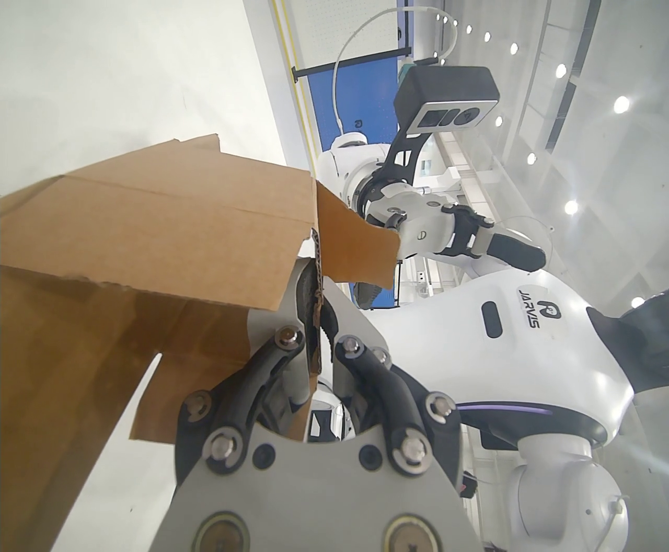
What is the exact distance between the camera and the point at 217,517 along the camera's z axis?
46 millimetres

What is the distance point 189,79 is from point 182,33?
59 mm

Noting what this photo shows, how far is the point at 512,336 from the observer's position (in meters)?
0.361

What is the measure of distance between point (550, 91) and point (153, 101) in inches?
237.70

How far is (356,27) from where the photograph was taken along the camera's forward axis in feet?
7.080

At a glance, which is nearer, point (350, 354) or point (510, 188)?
point (350, 354)

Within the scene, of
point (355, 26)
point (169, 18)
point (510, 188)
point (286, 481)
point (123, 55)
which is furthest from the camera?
point (510, 188)

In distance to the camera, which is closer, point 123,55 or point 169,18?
point 123,55

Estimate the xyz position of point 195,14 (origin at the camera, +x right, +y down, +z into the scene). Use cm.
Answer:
(-18.6, -39.9, 34.1)

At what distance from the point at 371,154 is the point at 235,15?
454 millimetres

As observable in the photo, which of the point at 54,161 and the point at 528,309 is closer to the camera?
the point at 54,161

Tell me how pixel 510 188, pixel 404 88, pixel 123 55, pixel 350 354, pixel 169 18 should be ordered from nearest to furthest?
1. pixel 350 354
2. pixel 404 88
3. pixel 123 55
4. pixel 169 18
5. pixel 510 188

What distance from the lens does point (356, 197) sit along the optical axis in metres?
0.275

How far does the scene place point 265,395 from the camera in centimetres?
7.6

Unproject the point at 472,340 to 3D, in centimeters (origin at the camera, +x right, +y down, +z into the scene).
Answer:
(25.0, 9.8, 40.1)

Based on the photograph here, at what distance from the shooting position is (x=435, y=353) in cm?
43.2

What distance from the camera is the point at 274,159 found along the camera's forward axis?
0.650m

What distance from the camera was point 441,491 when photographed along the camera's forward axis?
4.9 cm

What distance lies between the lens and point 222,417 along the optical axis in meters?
0.065

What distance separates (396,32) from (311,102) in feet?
3.366

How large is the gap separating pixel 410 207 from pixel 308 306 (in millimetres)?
154

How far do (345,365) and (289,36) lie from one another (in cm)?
331.7

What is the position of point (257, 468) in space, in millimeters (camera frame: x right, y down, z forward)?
(-14, 43, 55)
